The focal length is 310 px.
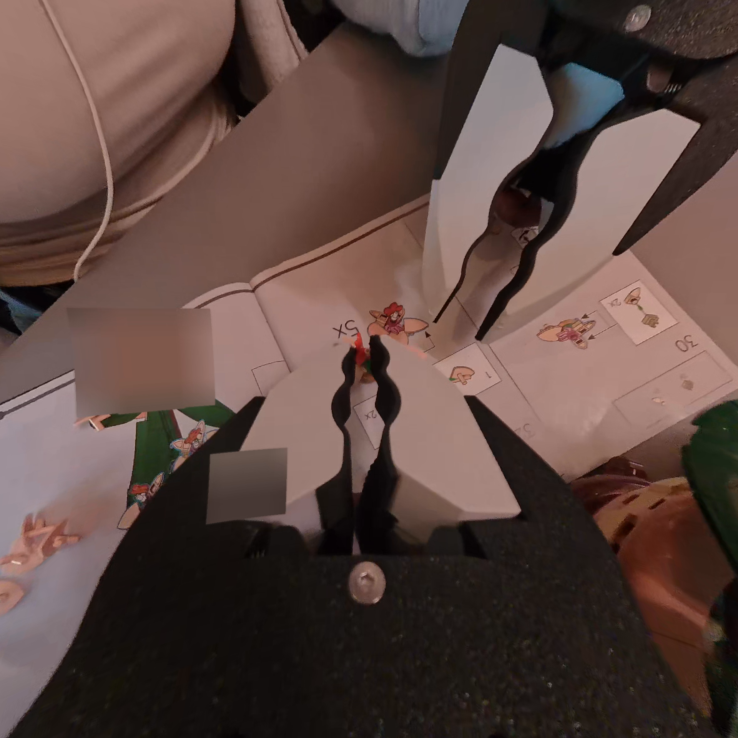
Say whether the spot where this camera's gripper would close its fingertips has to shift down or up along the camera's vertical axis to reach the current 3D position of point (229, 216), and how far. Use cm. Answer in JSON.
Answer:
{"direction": "up", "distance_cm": 8.9}

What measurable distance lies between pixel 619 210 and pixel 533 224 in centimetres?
5.1

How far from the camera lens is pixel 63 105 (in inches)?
6.45

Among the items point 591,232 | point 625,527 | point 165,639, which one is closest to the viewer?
point 165,639

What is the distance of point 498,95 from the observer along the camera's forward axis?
0.102m

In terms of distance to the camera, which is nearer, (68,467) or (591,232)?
(591,232)

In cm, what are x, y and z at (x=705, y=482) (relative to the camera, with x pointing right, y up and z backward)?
(7.1, -2.4, -6.5)

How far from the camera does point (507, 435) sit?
0.267ft

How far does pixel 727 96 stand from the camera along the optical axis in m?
0.091

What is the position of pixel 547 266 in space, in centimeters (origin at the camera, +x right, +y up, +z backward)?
(6.7, 3.8, -11.6)

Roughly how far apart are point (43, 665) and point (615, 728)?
22.7 centimetres

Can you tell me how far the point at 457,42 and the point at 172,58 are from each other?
7.64 inches

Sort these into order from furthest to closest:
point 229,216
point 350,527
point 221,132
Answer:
1. point 221,132
2. point 229,216
3. point 350,527

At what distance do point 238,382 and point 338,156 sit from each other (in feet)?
0.537

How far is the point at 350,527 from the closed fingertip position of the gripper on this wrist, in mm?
85

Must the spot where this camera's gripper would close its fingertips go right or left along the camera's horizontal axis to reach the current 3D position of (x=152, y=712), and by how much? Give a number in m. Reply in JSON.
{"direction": "left", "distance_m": 0.025}

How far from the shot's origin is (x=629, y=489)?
121 mm

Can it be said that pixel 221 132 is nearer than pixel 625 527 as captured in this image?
No

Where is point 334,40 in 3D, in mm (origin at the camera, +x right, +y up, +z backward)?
(-27, 254, -240)

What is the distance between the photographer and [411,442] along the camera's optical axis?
0.079 metres

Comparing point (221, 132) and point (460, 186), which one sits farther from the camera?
point (221, 132)

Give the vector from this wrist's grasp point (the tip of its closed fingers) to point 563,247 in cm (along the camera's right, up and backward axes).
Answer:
(7.2, 3.4, 3.1)

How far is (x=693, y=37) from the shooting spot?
3.37 inches

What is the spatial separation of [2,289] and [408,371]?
0.339m

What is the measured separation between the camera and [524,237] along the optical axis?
0.180 m

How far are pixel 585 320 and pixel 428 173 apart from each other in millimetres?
130

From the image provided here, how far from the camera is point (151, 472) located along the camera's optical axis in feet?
0.531
